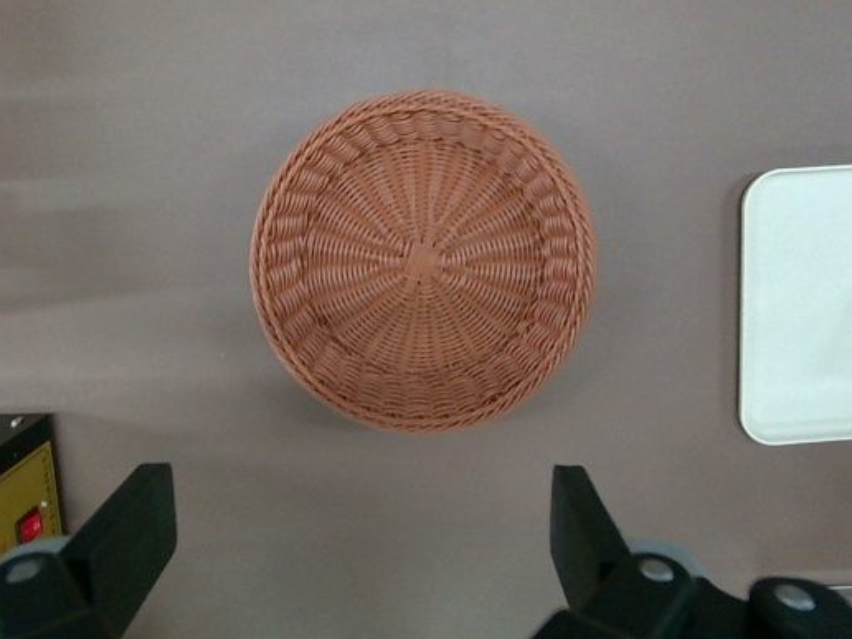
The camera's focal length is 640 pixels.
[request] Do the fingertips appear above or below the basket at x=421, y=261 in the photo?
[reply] In the photo, the fingertips are below the basket at x=421, y=261.
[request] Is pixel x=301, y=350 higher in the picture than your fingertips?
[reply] Yes.
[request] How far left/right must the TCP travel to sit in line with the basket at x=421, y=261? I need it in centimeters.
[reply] About 2.0 cm right, I think.
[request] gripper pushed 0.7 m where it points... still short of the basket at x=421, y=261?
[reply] no
